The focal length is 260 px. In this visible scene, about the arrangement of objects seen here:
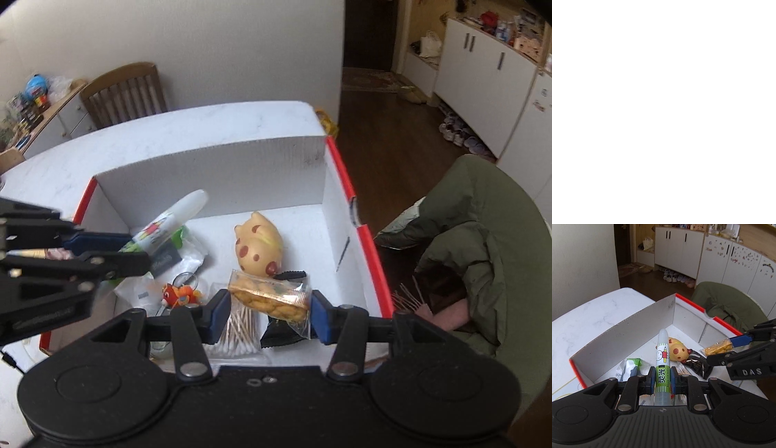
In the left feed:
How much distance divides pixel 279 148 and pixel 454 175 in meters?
0.379

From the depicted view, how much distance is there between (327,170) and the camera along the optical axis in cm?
27.0

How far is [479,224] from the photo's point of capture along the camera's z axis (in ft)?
1.136

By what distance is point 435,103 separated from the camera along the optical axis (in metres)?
1.871

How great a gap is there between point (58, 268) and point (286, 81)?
127.5cm

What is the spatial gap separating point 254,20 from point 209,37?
21.0 centimetres

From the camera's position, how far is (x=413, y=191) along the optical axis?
4.330ft

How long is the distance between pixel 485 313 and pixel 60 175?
903 millimetres

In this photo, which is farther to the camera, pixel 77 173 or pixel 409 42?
pixel 409 42

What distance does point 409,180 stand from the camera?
1.369m

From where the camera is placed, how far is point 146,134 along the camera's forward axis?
19.10 inches

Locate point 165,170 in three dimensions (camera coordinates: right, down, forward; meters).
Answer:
(-0.118, -0.073, 0.264)

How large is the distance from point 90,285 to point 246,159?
0.204 meters

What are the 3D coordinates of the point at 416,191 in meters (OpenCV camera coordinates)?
(0.853, -0.259, 1.318)

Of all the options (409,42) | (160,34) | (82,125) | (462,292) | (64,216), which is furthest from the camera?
(409,42)

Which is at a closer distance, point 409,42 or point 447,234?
point 447,234

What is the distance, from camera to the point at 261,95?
1.150 m

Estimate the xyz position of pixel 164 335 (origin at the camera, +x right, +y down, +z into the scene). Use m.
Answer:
(-0.038, 0.036, 0.081)

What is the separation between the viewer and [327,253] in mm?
294

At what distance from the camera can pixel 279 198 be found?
0.319 meters

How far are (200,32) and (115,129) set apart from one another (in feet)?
2.311

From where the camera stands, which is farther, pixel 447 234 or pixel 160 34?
pixel 160 34

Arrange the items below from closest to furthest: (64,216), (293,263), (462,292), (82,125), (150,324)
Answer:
1. (150,324)
2. (293,263)
3. (64,216)
4. (462,292)
5. (82,125)
